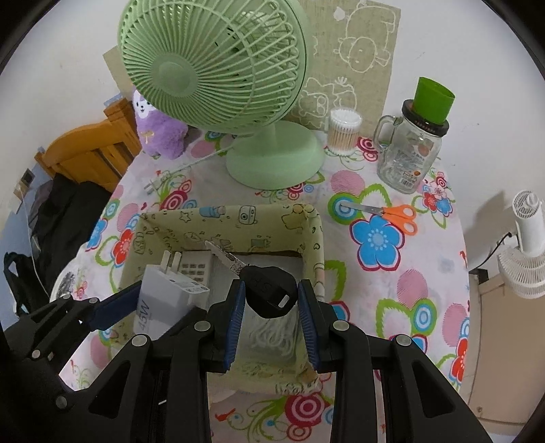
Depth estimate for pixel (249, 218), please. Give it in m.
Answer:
Maybe 0.195 meters.
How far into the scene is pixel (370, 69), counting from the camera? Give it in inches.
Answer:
Roughly 9.6 inches.
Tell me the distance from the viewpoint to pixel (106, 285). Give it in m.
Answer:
0.277 meters from the camera.
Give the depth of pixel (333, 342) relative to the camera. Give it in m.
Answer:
Maybe 0.072 meters.
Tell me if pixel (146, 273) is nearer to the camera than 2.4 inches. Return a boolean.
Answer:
false
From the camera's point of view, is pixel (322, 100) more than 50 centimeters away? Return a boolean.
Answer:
false
